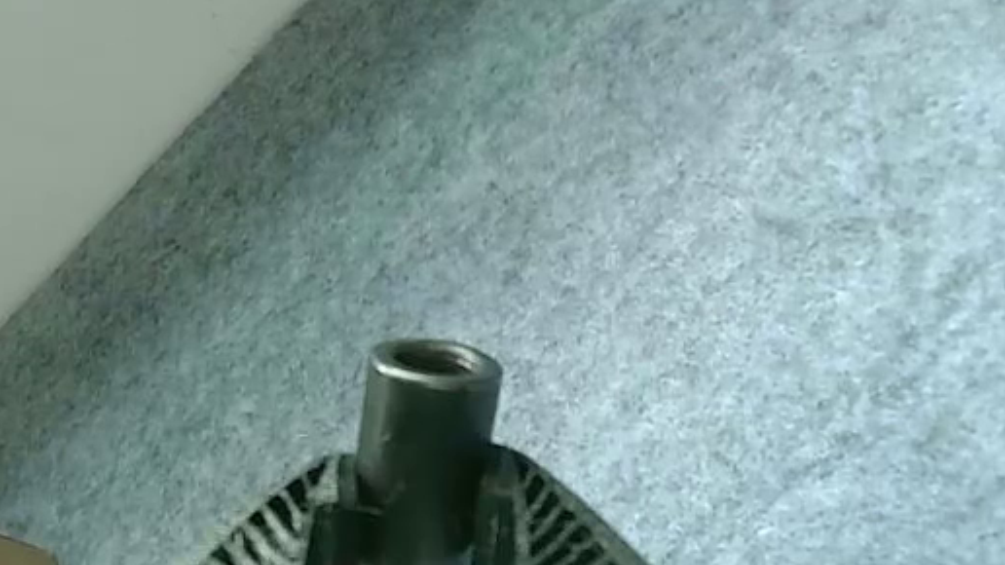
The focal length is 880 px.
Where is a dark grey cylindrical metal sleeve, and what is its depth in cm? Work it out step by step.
Location: (433, 390)
Opposite edges: (356, 470), (478, 486)
Size in pixels = sqrt((478 - 356)^2 + (486 - 470)^2) = 123 px
True size ≈ 1.6 cm
Distance = focal length * true size / size in pixels = 880 * 1.6 / 123 = 11.4 cm
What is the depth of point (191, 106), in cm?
39.7
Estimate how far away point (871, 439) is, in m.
0.183
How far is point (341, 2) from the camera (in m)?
0.376
